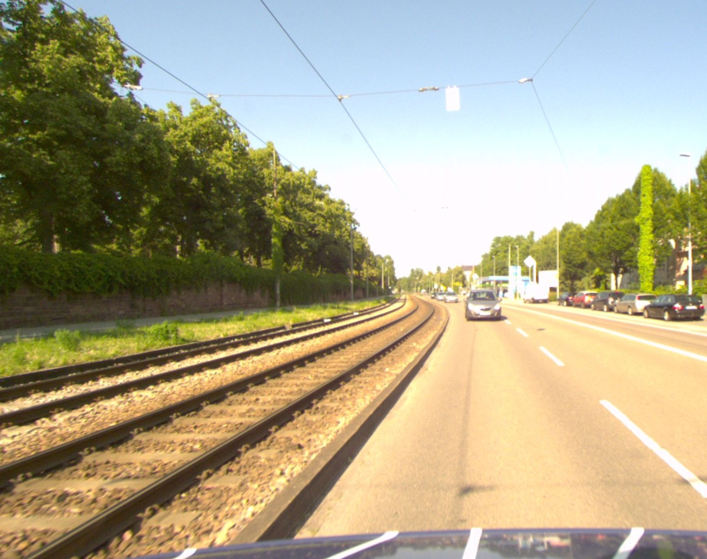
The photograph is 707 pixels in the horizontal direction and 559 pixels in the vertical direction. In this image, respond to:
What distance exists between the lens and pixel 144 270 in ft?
83.4

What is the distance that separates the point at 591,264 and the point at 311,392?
50.9 meters

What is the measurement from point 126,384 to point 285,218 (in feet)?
124

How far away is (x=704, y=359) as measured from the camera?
9623 mm

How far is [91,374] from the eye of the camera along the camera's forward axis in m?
10.9

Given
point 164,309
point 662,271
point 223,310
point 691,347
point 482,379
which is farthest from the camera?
point 662,271

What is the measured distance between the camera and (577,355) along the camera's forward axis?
36.5 feet

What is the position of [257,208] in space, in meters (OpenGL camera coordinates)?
(-7.92, 6.42, -47.69)

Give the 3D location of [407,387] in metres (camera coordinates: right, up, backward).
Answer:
(0.99, -1.85, -8.20)

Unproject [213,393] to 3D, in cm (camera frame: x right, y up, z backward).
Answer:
(-218, -191, -887)

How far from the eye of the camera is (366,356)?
1266 centimetres

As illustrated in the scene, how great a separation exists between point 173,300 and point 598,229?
120 feet

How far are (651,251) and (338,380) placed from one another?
34.5m

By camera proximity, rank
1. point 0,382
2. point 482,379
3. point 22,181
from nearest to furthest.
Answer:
1. point 482,379
2. point 0,382
3. point 22,181

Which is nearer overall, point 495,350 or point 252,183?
point 495,350

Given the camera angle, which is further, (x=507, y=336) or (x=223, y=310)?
(x=223, y=310)

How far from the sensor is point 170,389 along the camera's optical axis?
9385mm

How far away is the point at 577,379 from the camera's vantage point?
8.17 metres

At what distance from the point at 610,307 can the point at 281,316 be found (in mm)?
23509

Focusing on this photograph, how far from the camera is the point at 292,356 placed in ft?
42.7

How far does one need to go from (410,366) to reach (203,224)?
30.4 metres

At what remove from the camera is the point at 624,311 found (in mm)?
29046

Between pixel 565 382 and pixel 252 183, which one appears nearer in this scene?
pixel 565 382
